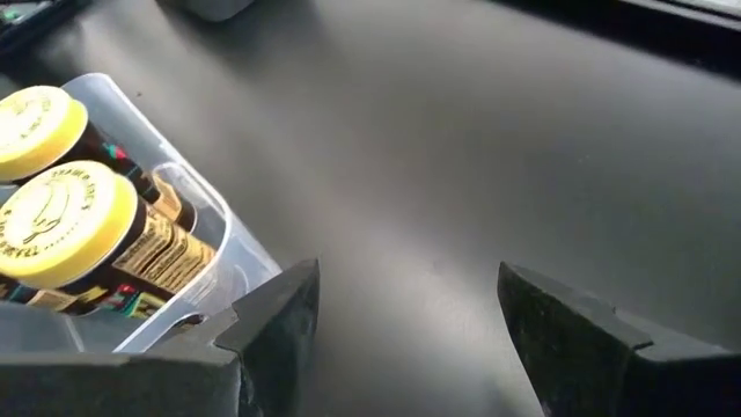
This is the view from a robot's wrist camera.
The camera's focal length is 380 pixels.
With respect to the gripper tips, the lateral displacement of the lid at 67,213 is 123 millimeters to the left.
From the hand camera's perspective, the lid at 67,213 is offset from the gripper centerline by 7 millimeters up.
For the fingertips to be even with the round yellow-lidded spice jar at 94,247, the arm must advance 25 millimeters.
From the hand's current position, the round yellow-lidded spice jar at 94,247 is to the left.
